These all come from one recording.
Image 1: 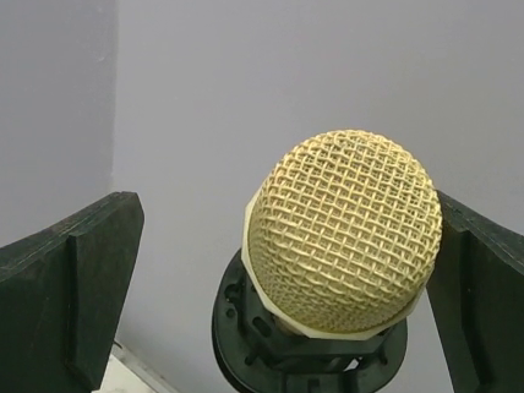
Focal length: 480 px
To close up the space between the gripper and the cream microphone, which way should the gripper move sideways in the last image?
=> right
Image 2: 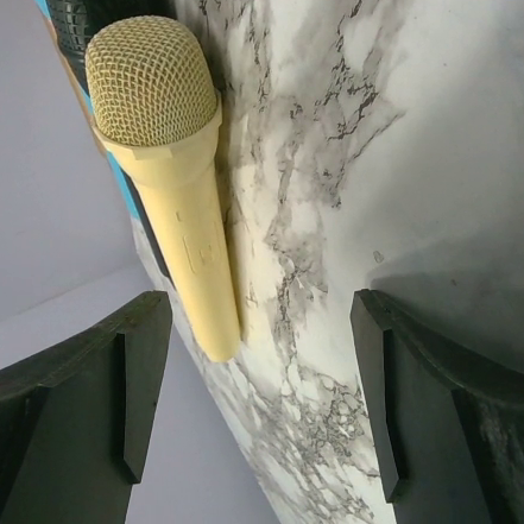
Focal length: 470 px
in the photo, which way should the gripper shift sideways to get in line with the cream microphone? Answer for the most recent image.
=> left
